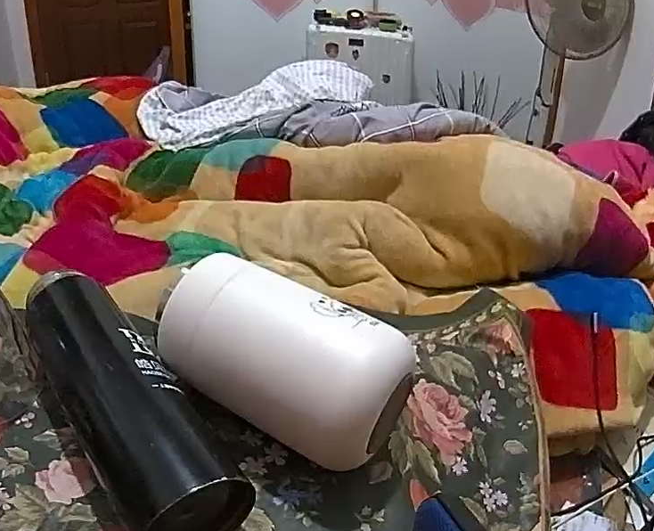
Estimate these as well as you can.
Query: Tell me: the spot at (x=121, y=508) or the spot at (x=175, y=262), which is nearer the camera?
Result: spot at (x=121, y=508)
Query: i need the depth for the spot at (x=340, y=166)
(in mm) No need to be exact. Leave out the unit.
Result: 746
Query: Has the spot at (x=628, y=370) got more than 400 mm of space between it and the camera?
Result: yes
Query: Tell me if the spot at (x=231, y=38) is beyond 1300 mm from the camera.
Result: yes
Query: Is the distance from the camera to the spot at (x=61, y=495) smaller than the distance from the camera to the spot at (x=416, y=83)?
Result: yes
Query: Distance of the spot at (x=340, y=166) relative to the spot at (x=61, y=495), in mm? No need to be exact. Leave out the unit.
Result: 574
